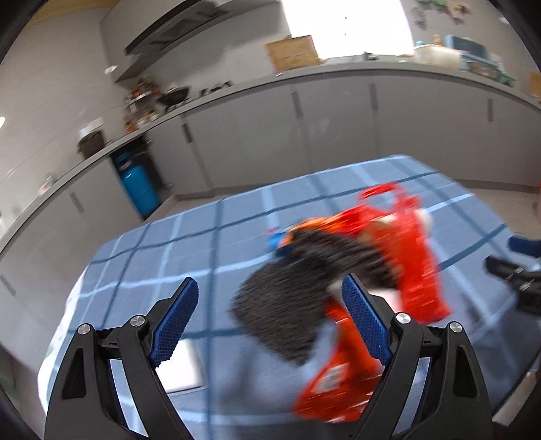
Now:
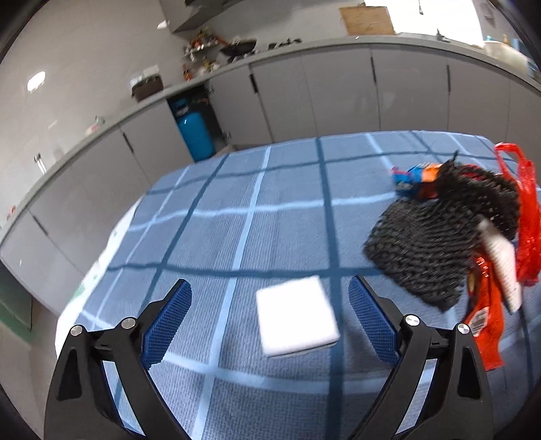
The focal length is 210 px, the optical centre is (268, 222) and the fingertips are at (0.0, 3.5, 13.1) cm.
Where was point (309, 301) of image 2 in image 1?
[178, 358]
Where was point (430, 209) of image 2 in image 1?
[292, 271]
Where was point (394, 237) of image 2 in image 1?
[254, 301]
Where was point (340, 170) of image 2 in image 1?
[231, 235]
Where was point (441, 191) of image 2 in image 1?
[300, 253]
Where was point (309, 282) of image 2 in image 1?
[180, 344]
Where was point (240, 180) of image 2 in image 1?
[156, 251]
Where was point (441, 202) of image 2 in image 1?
[301, 264]
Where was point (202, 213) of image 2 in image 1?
[127, 284]
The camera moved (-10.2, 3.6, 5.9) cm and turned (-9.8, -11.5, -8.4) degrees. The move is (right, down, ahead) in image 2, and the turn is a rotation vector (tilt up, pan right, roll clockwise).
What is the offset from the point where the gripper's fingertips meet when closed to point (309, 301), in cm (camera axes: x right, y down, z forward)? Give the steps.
In image 1: (178, 358)
Lens distortion: too large to triangulate
Depth by eye ~ 14.9 cm
Right of the camera ~ 3.1 cm
Down from the camera ~ 6.0 cm
From the fingertips = (right, down, depth) - fingertips = (3.1, 6.0, 14.9) - (0.0, 3.5, 13.1) = (3.1, 2.5, 1.8) cm
If I closed now, would that point be between the fingertips? no
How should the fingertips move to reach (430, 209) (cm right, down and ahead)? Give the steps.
In image 1: (292, 271)
Lens distortion: too large to triangulate
Depth by eye ~ 16.9 cm
Right of the camera ~ 16.9 cm
Down from the camera ~ -1.4 cm
From the fingertips = (right, down, depth) - fingertips = (16.9, -1.4, 16.9) - (0.0, 3.5, 13.1) = (16.9, -4.9, 3.8) cm
If I closed now, would that point be between the fingertips? no
